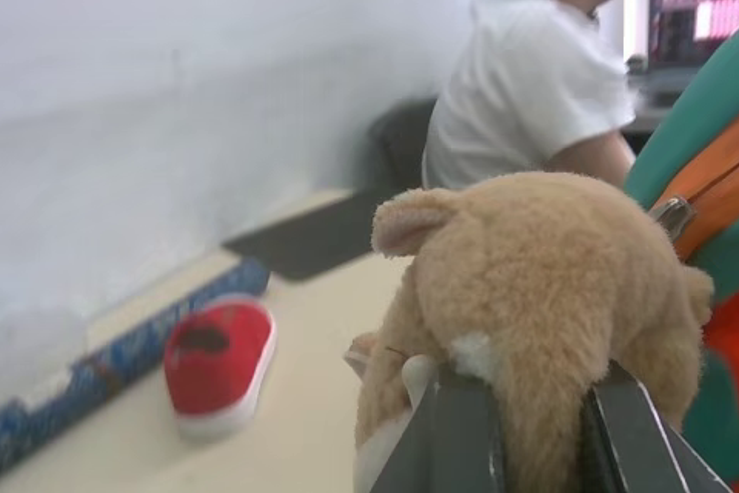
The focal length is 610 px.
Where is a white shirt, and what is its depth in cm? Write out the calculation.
Location: (538, 85)
Edges: (439, 98), (617, 56)
Size in pixels = sqrt((617 - 439)^2 + (98 - 56)^2) = 183 px
Real size: about 27.9 cm
Distance from the camera = focal length * real size / size in pixels = 610 * 27.9 / 183 = 93.0 cm
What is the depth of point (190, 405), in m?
0.418
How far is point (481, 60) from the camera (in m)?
0.914
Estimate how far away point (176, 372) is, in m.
0.424
